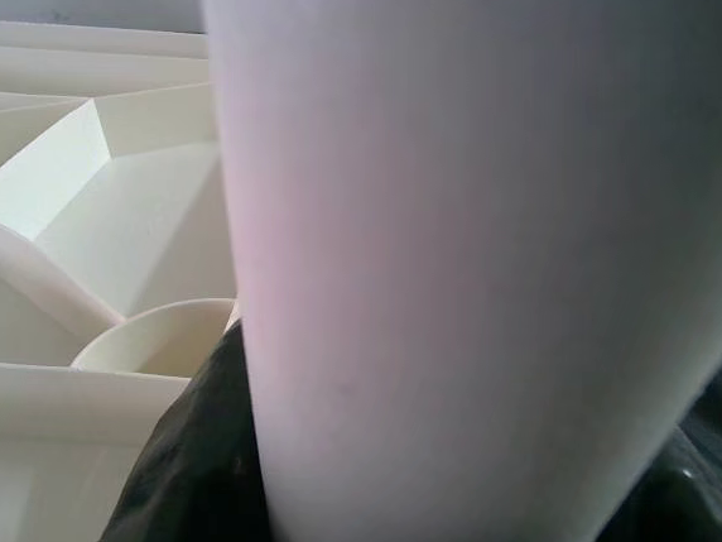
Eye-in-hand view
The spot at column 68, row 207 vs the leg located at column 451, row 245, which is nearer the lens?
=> Looks like the leg located at column 451, row 245.
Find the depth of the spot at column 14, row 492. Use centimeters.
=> Its depth is about 13.4 centimeters.
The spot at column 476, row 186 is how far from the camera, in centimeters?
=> About 4.2 centimeters from the camera.
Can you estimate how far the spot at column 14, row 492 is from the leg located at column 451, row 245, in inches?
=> 5.8 inches or so.
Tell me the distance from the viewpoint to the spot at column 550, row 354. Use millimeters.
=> The camera is 50 millimeters from the spot at column 550, row 354.
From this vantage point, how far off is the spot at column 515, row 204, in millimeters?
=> 43 millimeters, roughly.
